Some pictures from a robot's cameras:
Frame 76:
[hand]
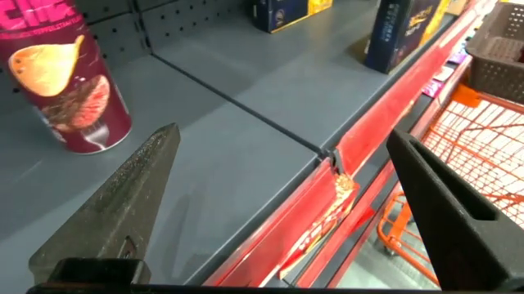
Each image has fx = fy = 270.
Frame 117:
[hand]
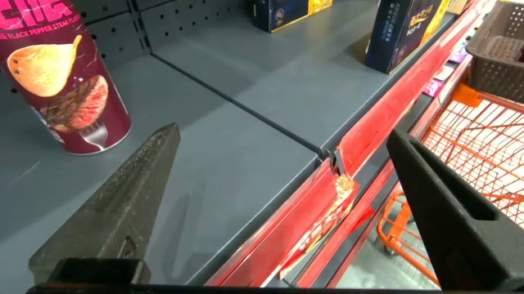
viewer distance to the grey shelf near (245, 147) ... 25 cm.
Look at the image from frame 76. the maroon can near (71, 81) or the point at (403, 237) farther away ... The point at (403, 237).
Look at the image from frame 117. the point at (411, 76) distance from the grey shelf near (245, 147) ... 24 cm.
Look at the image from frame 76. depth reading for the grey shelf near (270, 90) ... 31 cm.
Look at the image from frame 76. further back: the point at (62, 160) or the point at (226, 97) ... The point at (226, 97).
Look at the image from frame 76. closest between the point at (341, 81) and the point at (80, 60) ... The point at (80, 60).
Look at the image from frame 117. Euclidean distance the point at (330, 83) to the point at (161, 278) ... 26 cm.
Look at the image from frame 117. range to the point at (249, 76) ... 33 cm.
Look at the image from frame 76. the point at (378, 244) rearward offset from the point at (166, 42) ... 67 cm.
